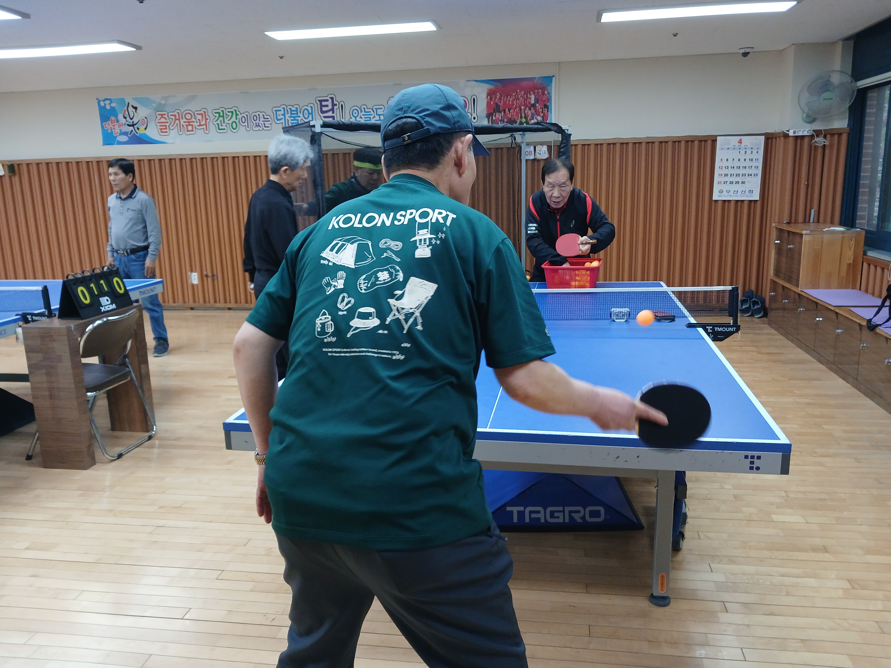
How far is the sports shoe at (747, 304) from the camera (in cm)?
706.2
